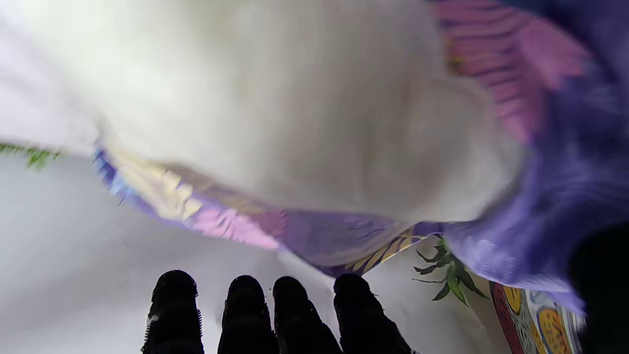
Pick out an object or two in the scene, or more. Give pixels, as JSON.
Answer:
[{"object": "white pillow", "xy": [304, 103]}]

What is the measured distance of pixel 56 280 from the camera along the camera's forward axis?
43.2cm

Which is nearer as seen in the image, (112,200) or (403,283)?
(112,200)

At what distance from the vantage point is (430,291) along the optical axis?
0.857 meters

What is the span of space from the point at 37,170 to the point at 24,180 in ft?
0.077

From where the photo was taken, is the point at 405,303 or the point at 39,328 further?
the point at 405,303

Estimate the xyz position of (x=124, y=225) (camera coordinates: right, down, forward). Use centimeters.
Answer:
(-34.7, 8.6, 50.4)

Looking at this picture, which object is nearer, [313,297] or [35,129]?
[35,129]

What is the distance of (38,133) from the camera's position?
0.382 m

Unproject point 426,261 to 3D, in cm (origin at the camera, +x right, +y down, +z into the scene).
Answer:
(38.7, 26.9, 87.8)

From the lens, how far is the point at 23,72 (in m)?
0.253

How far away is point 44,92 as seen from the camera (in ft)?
0.931

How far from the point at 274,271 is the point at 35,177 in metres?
0.514

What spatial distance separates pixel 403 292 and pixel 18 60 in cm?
93.6

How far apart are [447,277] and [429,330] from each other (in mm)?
183

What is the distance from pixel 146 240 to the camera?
1.681 ft

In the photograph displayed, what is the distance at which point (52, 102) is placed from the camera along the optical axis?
301mm

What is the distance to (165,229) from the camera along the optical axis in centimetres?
53.6
